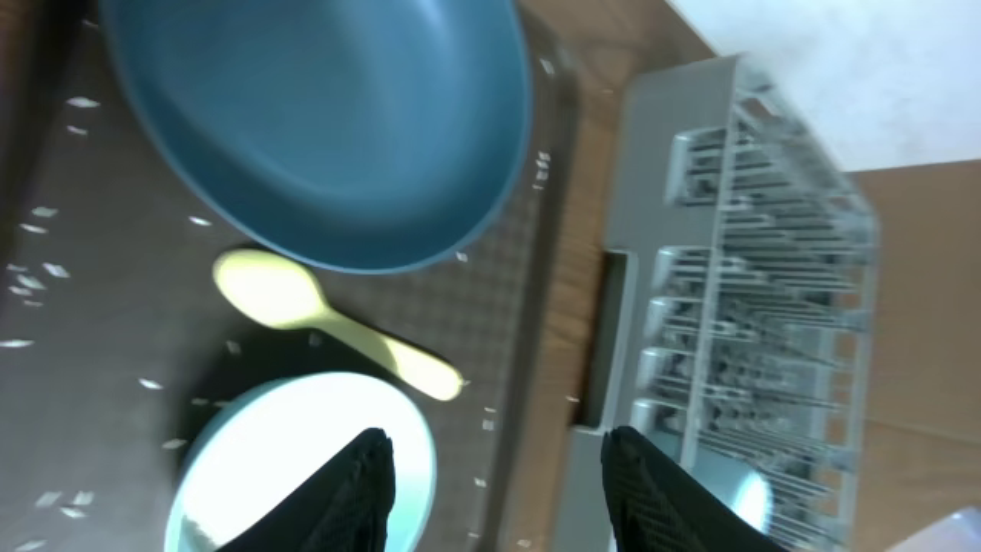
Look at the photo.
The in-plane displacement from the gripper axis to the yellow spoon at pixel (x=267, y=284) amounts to 0.11 metres left and 0.04 metres down.
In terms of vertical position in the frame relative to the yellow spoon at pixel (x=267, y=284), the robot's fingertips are further down.
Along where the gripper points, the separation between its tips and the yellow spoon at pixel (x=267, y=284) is 0.14 metres.
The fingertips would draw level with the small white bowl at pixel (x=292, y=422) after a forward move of 0.12 metres.
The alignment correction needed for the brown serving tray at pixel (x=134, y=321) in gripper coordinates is 0.15 metres left and 0.04 metres down.
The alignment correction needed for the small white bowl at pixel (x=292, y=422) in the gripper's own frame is 0.10 metres left and 0.10 metres down.
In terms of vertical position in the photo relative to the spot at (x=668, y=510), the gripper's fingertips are further up.
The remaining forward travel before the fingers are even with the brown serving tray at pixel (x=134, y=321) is 0.11 metres.
